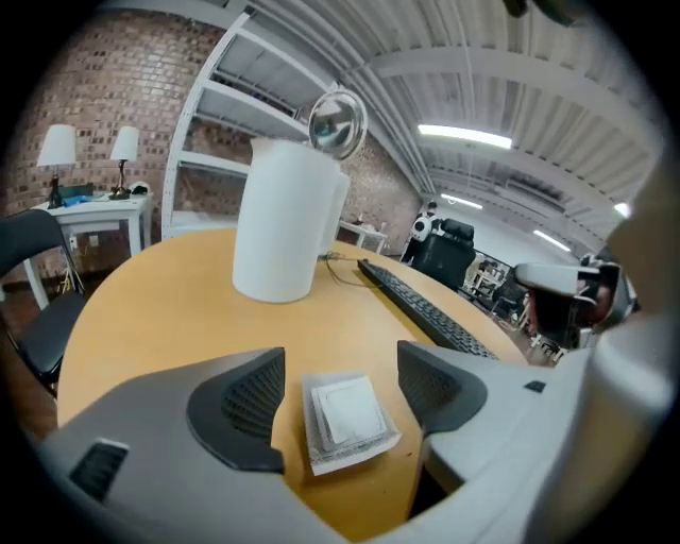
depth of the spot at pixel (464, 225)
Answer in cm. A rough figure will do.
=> 129 cm
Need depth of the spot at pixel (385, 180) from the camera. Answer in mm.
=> 2999 mm
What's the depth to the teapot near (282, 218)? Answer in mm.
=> 194 mm
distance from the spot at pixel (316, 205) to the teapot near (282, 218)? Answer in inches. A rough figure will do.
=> 2 in
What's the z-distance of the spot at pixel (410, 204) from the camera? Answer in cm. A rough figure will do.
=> 457 cm
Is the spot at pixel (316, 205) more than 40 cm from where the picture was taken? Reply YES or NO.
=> NO
